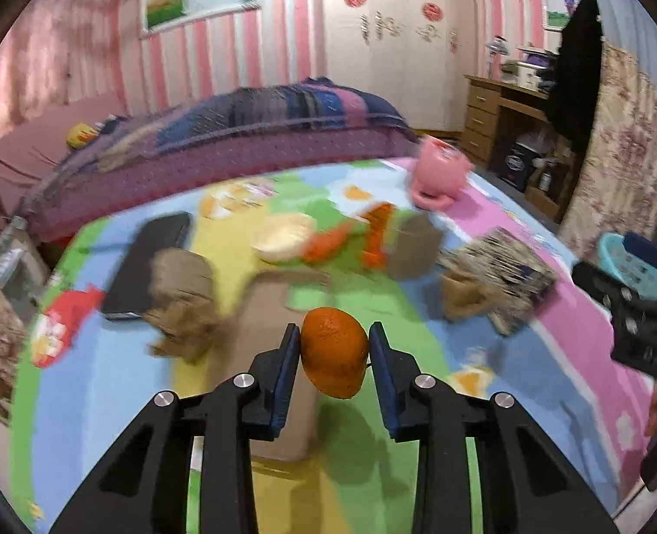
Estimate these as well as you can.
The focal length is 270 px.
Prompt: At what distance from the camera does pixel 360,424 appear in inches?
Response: 5.5 inches

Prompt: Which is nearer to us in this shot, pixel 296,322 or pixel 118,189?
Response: pixel 296,322

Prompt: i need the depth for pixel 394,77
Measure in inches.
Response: 76.4 inches

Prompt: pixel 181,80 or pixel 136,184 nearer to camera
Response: pixel 136,184

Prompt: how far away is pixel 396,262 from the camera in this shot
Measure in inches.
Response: 8.3 inches

